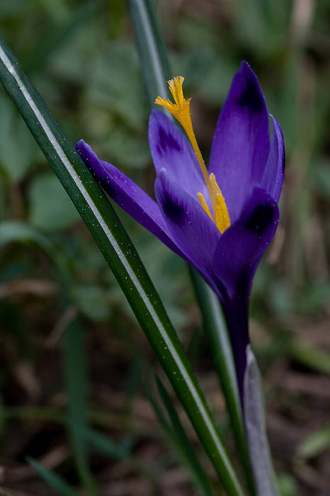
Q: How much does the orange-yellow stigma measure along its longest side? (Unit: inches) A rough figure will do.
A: 1 inch
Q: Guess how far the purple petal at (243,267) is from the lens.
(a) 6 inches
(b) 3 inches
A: a
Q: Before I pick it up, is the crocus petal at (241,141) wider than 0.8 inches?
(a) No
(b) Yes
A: a
